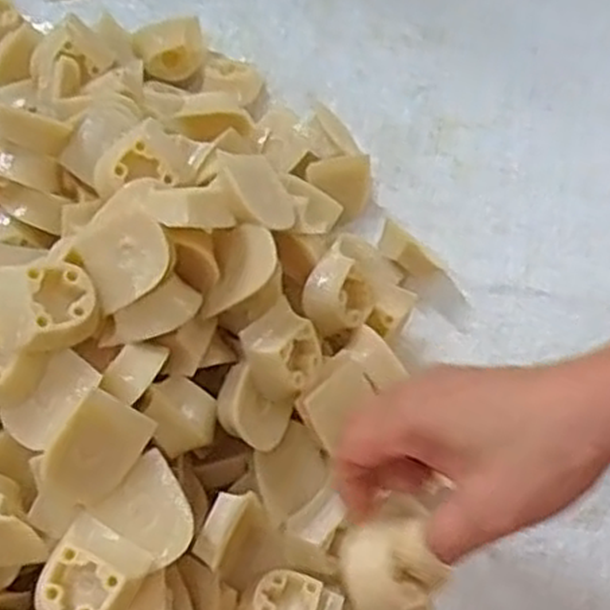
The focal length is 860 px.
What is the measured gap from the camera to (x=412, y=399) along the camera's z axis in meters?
0.32

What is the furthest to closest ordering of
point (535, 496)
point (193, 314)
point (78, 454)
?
point (193, 314) → point (78, 454) → point (535, 496)

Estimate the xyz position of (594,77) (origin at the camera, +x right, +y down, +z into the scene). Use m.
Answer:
(0.188, -0.148, 0.563)

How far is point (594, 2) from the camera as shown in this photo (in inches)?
23.02

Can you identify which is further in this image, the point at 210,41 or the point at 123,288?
the point at 210,41

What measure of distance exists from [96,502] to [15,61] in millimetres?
311

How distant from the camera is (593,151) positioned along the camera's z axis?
54.4 cm

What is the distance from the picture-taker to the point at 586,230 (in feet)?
1.72

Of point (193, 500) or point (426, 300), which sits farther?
point (426, 300)

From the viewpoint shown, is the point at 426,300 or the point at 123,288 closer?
the point at 123,288

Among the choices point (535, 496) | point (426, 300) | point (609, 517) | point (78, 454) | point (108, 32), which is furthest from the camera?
point (108, 32)

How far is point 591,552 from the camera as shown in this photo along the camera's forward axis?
453mm

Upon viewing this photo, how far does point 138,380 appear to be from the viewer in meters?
0.39

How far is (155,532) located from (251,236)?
144mm

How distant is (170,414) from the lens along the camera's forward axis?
0.40m

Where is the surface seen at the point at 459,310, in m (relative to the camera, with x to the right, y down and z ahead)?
(0.091, 0.003, 0.507)

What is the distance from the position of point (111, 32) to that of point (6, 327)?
0.28 meters

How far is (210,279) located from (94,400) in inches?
3.26

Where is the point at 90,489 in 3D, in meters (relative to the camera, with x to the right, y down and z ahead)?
(-0.092, 0.080, 0.370)

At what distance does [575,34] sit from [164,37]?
10.72 inches

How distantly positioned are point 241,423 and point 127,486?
0.06 metres

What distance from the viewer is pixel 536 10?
0.59 meters

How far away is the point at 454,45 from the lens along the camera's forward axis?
584 millimetres
